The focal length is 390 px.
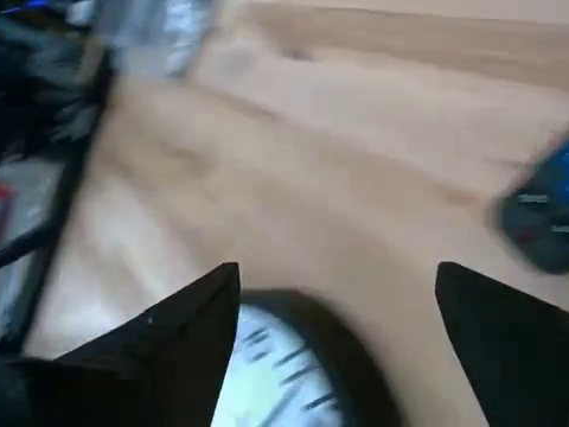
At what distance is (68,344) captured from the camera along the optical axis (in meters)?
0.552

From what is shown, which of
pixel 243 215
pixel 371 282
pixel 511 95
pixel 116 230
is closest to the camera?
pixel 511 95

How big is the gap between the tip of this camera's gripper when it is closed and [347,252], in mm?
137

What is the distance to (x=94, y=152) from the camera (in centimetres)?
62.6

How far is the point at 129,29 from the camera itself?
520mm

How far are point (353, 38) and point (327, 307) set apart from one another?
19.1 cm

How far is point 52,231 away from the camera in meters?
0.642

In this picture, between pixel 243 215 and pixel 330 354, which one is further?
pixel 243 215

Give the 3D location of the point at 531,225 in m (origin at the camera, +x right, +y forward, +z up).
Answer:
(0.108, 0.160, -0.005)

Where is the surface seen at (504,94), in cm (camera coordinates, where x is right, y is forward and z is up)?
(11.4, 19.1, 6.2)

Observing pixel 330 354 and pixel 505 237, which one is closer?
pixel 505 237

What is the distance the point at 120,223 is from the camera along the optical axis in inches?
19.80

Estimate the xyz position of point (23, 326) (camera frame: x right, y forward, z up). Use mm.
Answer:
(-447, 680, -194)

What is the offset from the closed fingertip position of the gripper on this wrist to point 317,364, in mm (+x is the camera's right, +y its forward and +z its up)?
(0, 89, -59)

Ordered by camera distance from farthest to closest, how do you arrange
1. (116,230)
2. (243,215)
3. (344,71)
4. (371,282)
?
1. (116,230)
2. (243,215)
3. (344,71)
4. (371,282)

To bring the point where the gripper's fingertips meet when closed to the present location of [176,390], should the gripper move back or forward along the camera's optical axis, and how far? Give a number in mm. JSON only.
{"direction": "back", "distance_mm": 44}

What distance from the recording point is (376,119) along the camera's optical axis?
0.812ft

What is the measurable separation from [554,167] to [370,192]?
10.3 centimetres

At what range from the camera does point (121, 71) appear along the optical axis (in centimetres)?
61.1

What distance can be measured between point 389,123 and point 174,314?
203 millimetres

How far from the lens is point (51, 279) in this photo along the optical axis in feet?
2.158

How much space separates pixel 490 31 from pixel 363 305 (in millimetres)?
170

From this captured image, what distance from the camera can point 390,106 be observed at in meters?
0.241

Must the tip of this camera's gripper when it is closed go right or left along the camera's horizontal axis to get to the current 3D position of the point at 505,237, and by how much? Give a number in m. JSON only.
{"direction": "right", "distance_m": 0.084}

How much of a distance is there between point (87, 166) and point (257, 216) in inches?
17.48

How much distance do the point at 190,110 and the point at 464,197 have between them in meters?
0.323

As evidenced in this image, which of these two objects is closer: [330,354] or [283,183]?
[330,354]
